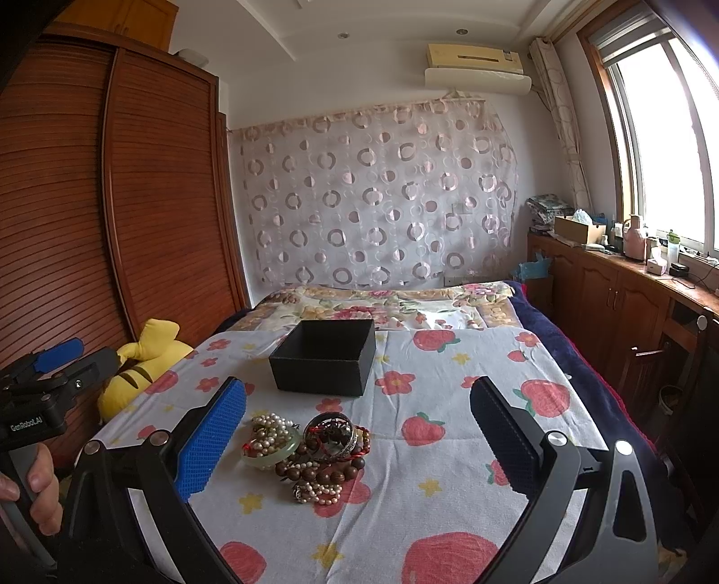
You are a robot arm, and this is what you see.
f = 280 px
Depth order question: does the point at (198, 162) come after the soft printed cotton sheet at (450, 395) going away from the camera?
Yes
Please estimate how far the point at (133, 213) lies from the soft printed cotton sheet at (450, 395).
1117 mm
Determine whether the point at (373, 242) is located at a distance greater than 1000 mm from the camera.
Yes
Is the point at (393, 443) more than 200 mm from where the picture was taken?
Yes
Find how much deeper the point at (207, 118) is than the point at (133, 213) in this image.
335 mm
